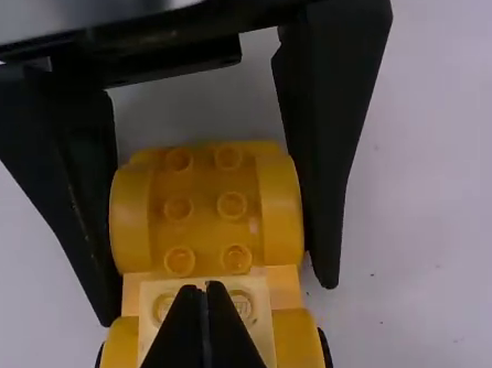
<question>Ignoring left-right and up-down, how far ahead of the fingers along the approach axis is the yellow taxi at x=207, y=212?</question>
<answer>Approx. 0.023 m.</answer>
